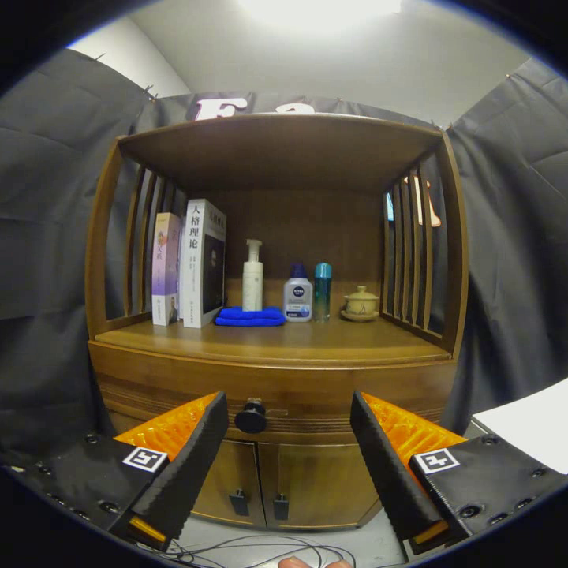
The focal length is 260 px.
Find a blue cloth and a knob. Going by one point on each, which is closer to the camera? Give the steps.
Blue cloth: at (232, 316), depth ~ 48.5 cm
Knob: at (249, 419), depth ~ 25.5 cm
Depths: 25.5 < 48.5
Closer: knob
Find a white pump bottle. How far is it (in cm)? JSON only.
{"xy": [253, 267], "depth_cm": 54.9}
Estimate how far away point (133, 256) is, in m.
0.452
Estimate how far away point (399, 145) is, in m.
0.353
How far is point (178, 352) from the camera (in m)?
0.308
